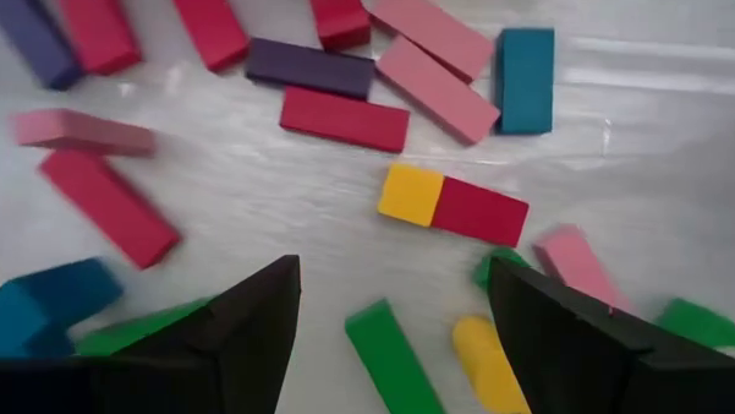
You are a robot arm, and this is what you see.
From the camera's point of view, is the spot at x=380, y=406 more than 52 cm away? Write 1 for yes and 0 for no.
0

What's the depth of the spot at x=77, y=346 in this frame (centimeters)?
26.0 cm, roughly.

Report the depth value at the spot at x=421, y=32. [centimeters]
I'd say 23.1 cm.

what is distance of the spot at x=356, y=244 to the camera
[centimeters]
About 25.4 cm from the camera.

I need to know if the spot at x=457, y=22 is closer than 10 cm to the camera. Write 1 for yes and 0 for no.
0

